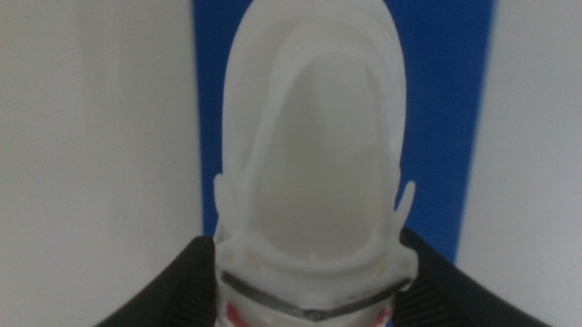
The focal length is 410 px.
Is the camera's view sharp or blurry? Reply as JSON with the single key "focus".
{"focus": "blurry"}
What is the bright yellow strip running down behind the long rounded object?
The strip behind the rounded object is dark blue, not yellow.
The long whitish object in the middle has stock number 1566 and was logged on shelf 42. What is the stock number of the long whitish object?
Stock number 1566
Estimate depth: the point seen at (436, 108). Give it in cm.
15.7 cm
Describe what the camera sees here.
A long, rounded whitish object fills the middle of the view, with small pointed parts on either side and some red near its lower end. Behind it is a dark blue strip with pale grey areas to the left and right. Dark shapes, probably parts of the gripper, show at the bottom, and the whole picture is out of focus.
